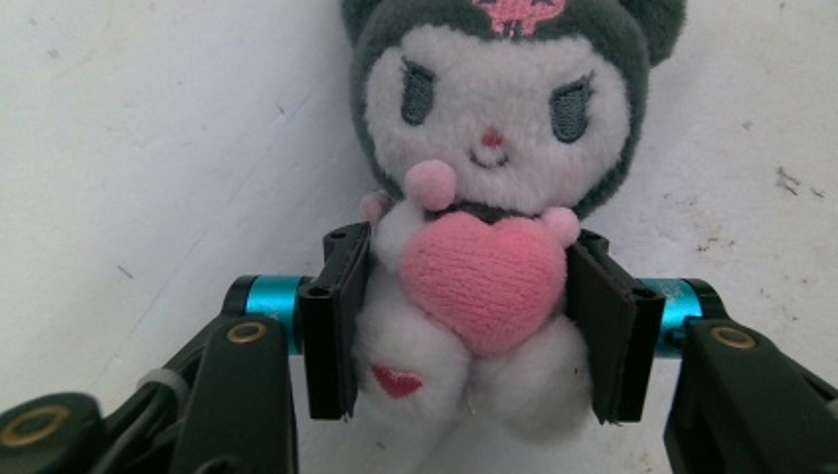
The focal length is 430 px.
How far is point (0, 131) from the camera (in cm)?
12.6
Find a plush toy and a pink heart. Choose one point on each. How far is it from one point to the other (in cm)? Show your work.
Plush toy: at (499, 83), depth: about 7.9 cm
Pink heart: at (481, 271), depth: about 6.9 cm
Offset across the image: about 3.4 cm
Depth offset = 7.9 - 6.9 = 1.0 cm
Total distance = sqrt(offset across the image^2 + depth offset^2) = sqrt(3.4^2 + 1.0^2) = 3.5 cm
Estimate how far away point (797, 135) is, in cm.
13.4
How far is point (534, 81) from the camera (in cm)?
7.9
